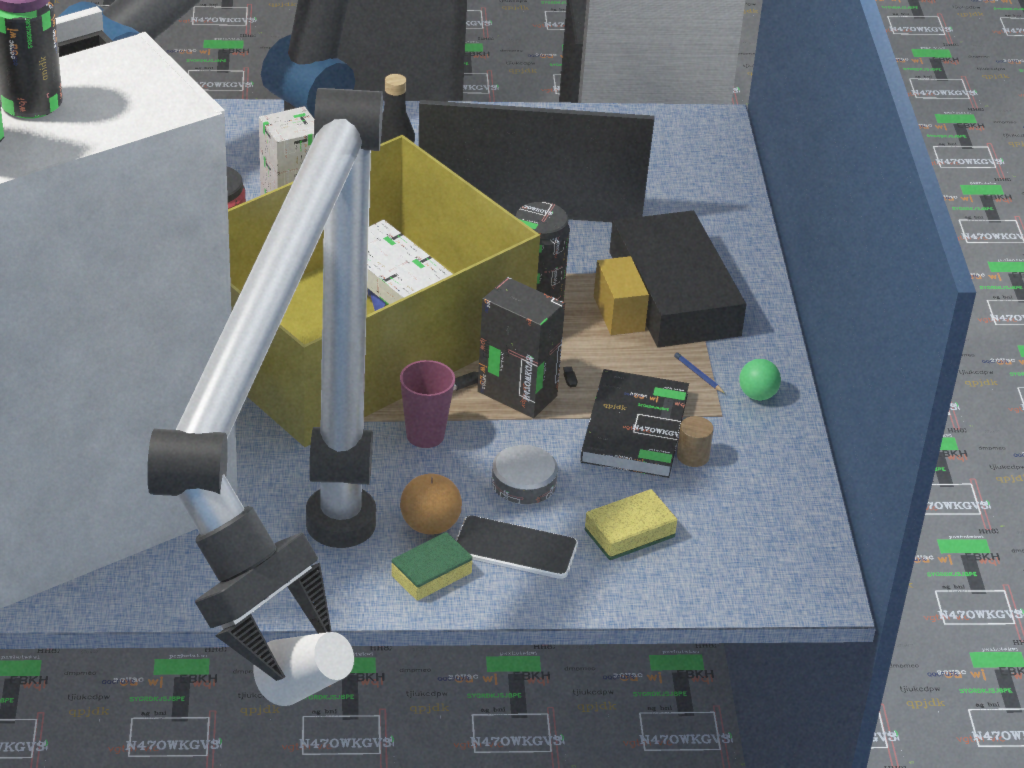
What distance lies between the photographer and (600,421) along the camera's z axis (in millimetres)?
3062

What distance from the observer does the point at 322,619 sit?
7.889ft

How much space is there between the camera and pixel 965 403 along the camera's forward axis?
4478mm

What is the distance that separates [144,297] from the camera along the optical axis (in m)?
2.624

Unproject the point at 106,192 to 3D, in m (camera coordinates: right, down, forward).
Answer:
(-0.442, -0.209, 2.503)

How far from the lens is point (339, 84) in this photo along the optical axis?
11.251 feet

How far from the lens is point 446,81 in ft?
15.637

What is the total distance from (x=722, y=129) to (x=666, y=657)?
0.914 meters

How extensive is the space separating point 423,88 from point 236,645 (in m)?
2.594

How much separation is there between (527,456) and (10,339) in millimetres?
738

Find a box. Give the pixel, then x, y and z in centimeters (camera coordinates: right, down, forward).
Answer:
(680, 278), at (23.8, -14.9, 324.8)

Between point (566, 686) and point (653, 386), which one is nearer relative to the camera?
point (653, 386)

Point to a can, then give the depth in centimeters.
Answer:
(524, 474), 295.7 centimeters

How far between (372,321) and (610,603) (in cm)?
48.6

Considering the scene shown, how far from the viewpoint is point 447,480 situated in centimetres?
289.4

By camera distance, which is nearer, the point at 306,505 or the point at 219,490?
the point at 219,490

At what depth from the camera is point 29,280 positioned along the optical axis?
2.511m

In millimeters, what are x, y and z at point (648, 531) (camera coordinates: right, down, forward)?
(172, 186, 2896)

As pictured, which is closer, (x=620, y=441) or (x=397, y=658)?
(x=620, y=441)
